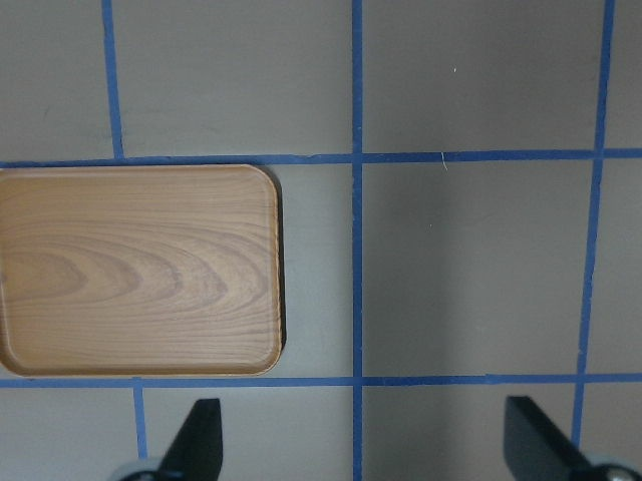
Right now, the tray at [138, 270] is 39.3 centimetres from the gripper tips.
